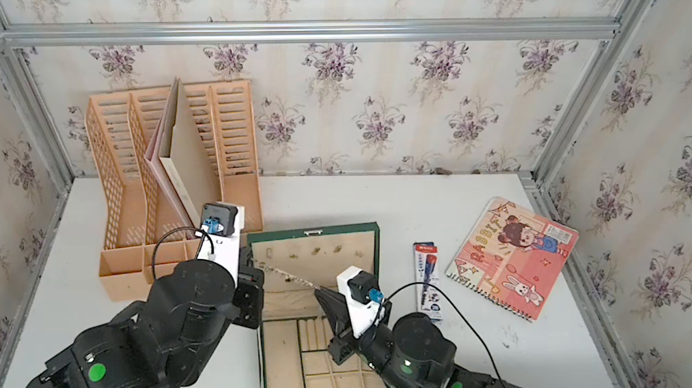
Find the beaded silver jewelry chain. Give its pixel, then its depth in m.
(292, 261), 0.885 m
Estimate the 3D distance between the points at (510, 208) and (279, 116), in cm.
57.9
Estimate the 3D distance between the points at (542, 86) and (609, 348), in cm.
56.3
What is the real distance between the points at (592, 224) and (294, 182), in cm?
68.0
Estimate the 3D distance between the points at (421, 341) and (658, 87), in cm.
72.8
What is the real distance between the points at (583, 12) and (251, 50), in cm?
65.6
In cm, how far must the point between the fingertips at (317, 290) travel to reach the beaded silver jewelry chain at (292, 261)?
14.1
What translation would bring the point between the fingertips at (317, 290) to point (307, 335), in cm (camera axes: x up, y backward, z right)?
-10.2, -14.8, -0.9
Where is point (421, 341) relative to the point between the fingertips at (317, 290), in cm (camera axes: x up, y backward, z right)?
-3.5, 17.2, 11.2
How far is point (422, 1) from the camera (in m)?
0.952
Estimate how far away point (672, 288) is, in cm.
89.0
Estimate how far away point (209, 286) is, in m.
0.435
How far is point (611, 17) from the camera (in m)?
0.968
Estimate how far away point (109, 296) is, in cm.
99.4
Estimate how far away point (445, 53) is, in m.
1.047
